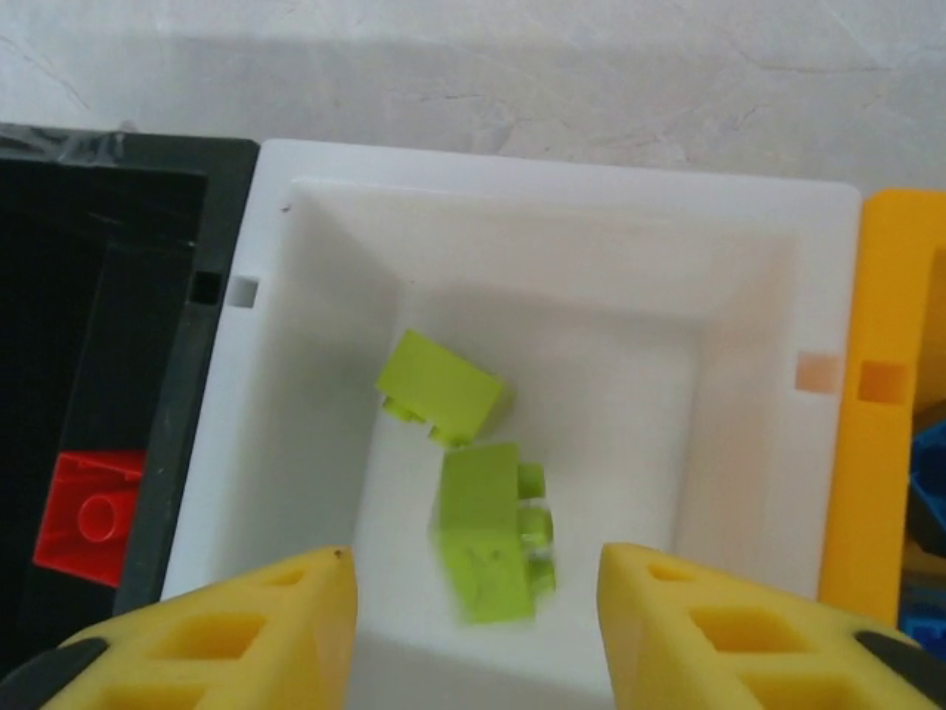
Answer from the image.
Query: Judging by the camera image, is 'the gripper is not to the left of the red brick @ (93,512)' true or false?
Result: True.
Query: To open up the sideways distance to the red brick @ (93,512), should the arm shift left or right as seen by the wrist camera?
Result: Right.
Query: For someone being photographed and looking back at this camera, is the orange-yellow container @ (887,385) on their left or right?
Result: Left.
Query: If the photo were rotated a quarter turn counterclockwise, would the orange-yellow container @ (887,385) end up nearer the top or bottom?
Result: Top.
